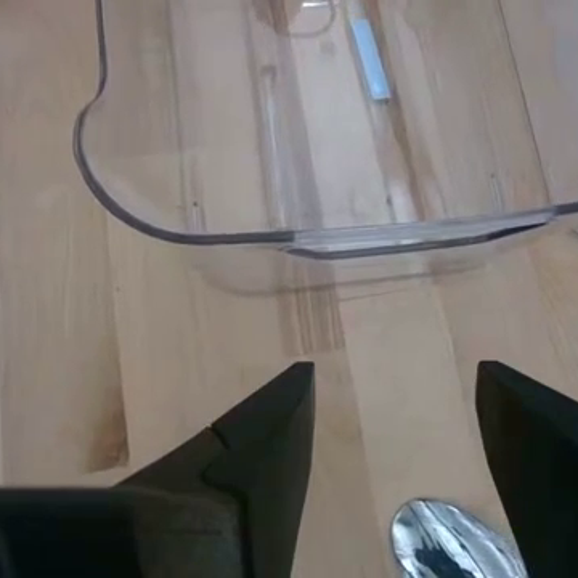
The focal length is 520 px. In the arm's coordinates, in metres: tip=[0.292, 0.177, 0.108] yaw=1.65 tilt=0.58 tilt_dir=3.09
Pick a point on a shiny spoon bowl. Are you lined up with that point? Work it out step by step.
Shiny spoon bowl: pixel (447, 538)
Spot straight below the gripper: (349, 391)
Error right in the image ≈ 0.041 m
Error up in the image ≈ -0.058 m
Image right, in the arm's axes = (cos(yaw), sin(yaw)) = (cos(1.65), sin(1.65)) = (-0.079, 0.997)
Image up, in the arm's axes = (-sin(yaw), cos(yaw)) = (-0.997, -0.079)
Move = error right * image right + error up * image up = 0.041 * (-0.079, 0.997) + (-0.058) * (-0.997, -0.079) = (0.055, 0.045) m
Goal = tip + move = (0.292, 0.177) + (0.055, 0.045) = (0.347, 0.222) m
Distance to move = sqrt(0.055^2 + 0.045^2) = 0.071 m
Lined up (within 0.02 m)? 0.071 >= 0.02, so no
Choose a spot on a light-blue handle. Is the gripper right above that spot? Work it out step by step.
Light-blue handle: pixel (366, 56)
Spot straight below the gripper: (349, 391)
Error right in the image ≈ 0.009 m
Error up in the image ≈ 0.161 m
Image right, in the arm's axes = (cos(yaw), sin(yaw)) = (cos(1.65), sin(1.65)) = (-0.079, 0.997)
Image up, in the arm's axes = (-sin(yaw), cos(yaw)) = (-0.997, -0.079)
Move = error right * image right + error up * image up = 0.009 * (-0.079, 0.997) + 0.161 * (-0.997, -0.079) = (-0.161, -0.004) m
Goal = tip + move = (0.292, 0.177) + (-0.161, -0.004) = (0.131, 0.173) m
Distance to move = sqrt((-0.161)^2 + (-0.004)^2) = 0.161 m
Lined up (within 0.02 m)? 0.161 >= 0.02, so no
